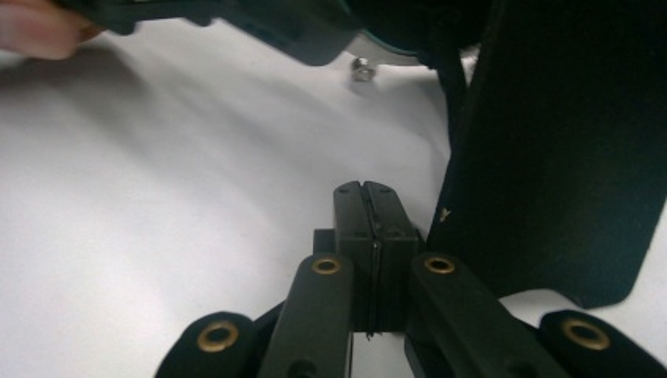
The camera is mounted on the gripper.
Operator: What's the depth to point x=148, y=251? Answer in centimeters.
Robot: 11.6
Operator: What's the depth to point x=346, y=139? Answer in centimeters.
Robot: 14.1
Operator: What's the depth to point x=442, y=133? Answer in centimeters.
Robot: 14.3
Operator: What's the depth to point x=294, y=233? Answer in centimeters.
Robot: 11.9
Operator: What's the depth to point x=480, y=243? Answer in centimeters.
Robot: 7.9
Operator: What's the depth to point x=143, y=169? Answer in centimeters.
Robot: 13.4
